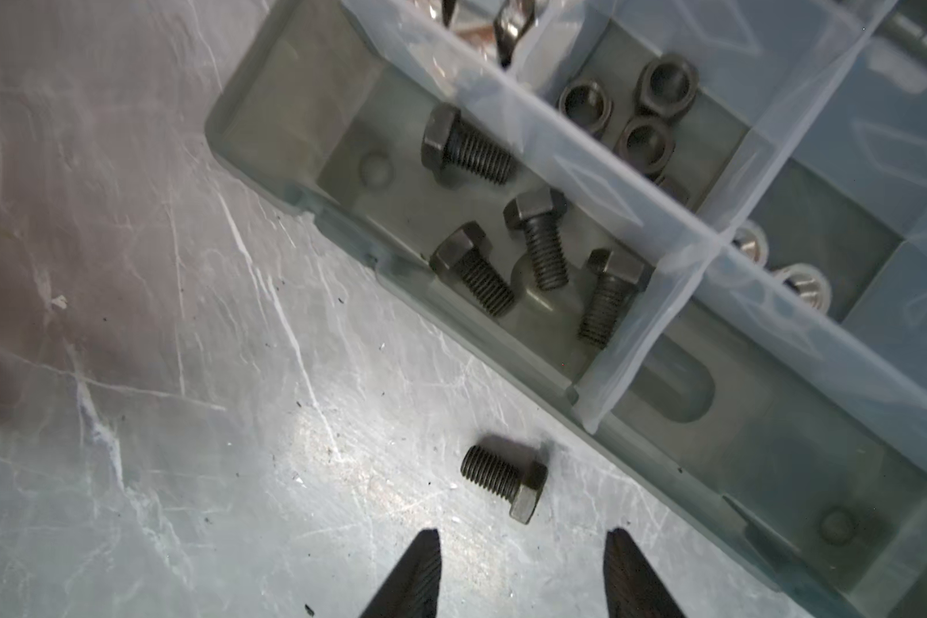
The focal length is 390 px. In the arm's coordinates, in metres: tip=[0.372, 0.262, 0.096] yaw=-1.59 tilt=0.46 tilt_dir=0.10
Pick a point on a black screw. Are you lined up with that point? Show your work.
Black screw: pixel (624, 273)
Going straight down, the gripper lands at: (526, 459)
Error right in the image ≈ 0.036 m
Error up in the image ≈ 0.069 m
Image right, in the arm's axes = (cos(yaw), sin(yaw)) = (cos(-1.59), sin(-1.59)) = (-0.019, -1.000)
Image up, in the arm's axes = (-sin(yaw), cos(yaw)) = (1.000, -0.019)
Move = error right × image right + error up × image up = 0.036 × (-0.019, -1.000) + 0.069 × (1.000, -0.019) = (0.068, -0.037) m
Goal = tip + move = (0.372, 0.262) + (0.068, -0.037) = (0.440, 0.225) m
Length of the move = √(0.068² + (-0.037)²) = 0.077 m
Lined up (within 0.02 m)? 0.077 ≥ 0.02, so no
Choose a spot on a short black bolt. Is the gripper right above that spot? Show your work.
Short black bolt: pixel (455, 144)
Going straight down, the gripper lands at: (526, 459)
Error right in the image ≈ -0.026 m
Error up in the image ≈ 0.117 m
Image right, in the arm's axes = (cos(yaw), sin(yaw)) = (cos(-1.59), sin(-1.59)) = (-0.019, -1.000)
Image up, in the arm's axes = (-sin(yaw), cos(yaw)) = (1.000, -0.019)
Move = error right × image right + error up × image up = -0.026 × (-0.019, -1.000) + 0.117 × (1.000, -0.019) = (0.117, 0.024) m
Goal = tip + move = (0.372, 0.262) + (0.117, 0.024) = (0.489, 0.286) m
Length of the move = √(0.117² + 0.024²) = 0.119 m
Lined up (within 0.02 m)? 0.119 ≥ 0.02, so no
